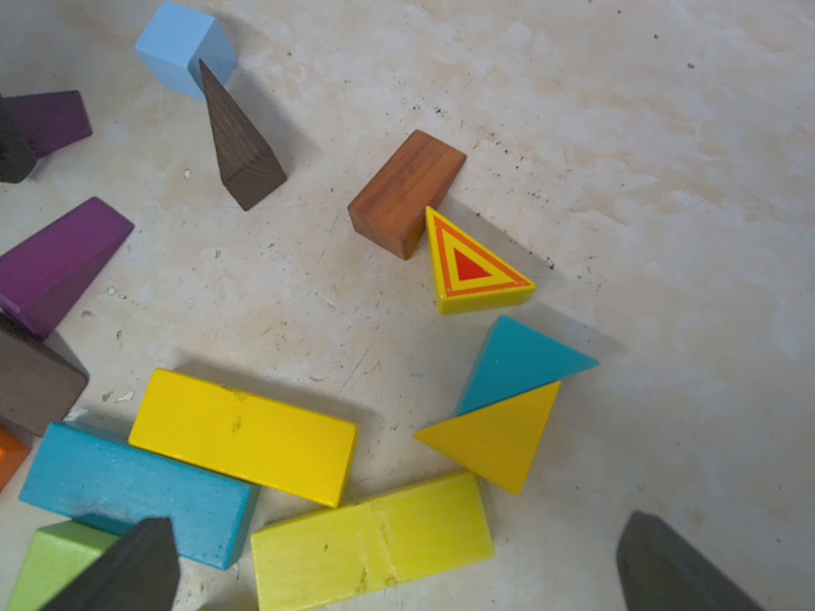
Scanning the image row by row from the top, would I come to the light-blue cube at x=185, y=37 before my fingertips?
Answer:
Yes.
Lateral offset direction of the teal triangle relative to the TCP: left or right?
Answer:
Easy: right.
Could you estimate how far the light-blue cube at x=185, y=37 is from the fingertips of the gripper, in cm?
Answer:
My estimate: 22.3 centimetres.
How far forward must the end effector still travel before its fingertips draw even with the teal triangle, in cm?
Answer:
The teal triangle: 7.9 centimetres.
